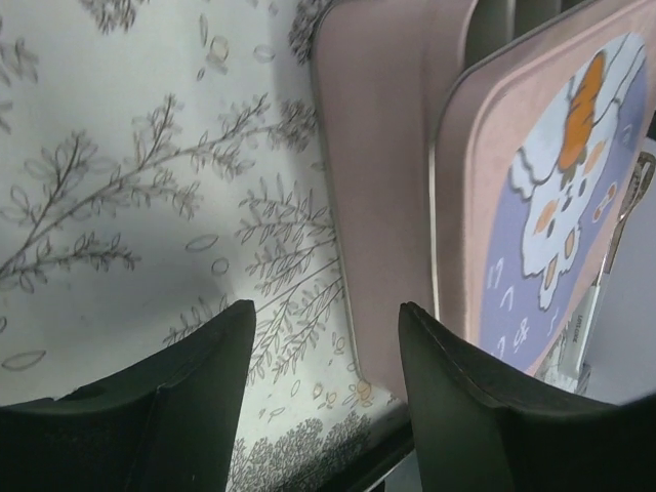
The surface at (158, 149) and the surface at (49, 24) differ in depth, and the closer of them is the surface at (49, 24).
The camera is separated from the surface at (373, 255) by 17.2 cm.
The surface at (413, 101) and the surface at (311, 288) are 8.6 cm apart.
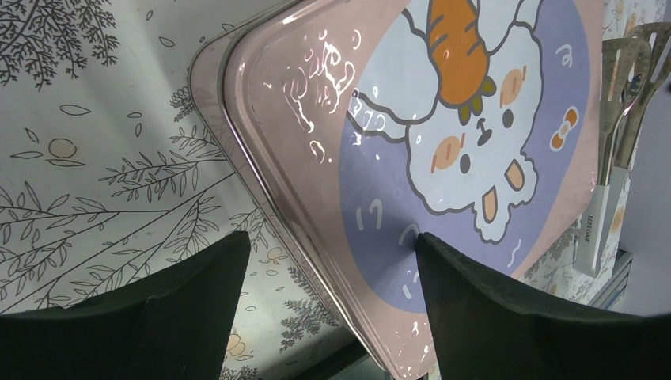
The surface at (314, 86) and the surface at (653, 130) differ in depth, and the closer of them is the surface at (314, 86).
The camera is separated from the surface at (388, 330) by 15.7 cm.
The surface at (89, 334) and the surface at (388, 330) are 12.9 cm apart.
